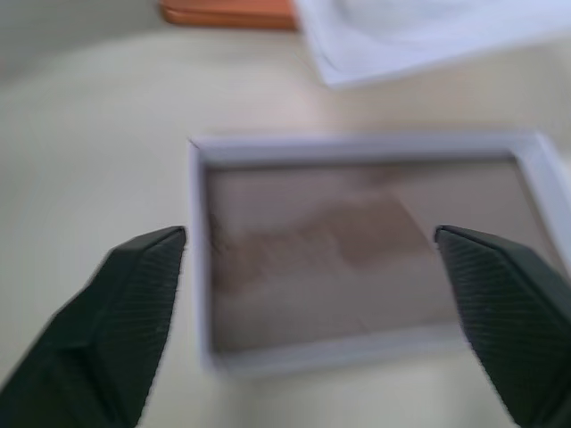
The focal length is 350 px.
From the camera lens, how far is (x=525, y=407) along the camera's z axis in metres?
0.065

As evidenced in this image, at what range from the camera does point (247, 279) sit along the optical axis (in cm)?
15.8

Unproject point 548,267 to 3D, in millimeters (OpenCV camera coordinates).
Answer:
(52, 11, 68)

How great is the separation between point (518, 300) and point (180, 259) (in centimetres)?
7.8

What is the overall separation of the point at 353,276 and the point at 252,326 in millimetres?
52

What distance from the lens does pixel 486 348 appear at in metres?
0.076

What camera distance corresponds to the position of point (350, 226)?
17.6cm

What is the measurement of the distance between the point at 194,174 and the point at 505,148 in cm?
18.0

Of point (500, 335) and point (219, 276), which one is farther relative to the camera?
point (219, 276)

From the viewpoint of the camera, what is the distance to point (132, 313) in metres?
0.065

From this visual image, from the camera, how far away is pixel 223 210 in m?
0.168

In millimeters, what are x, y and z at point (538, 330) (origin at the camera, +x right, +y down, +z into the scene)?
(46, 21, 61)

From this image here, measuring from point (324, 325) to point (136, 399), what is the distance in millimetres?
100

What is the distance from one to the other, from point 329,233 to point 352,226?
0.013 m

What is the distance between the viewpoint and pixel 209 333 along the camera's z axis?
0.472ft

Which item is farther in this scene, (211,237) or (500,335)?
(211,237)

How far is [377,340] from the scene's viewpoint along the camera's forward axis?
152mm

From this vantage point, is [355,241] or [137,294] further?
[355,241]

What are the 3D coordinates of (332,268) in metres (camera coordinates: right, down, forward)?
(0.024, 0.026, 0.166)

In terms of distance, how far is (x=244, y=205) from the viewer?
171mm
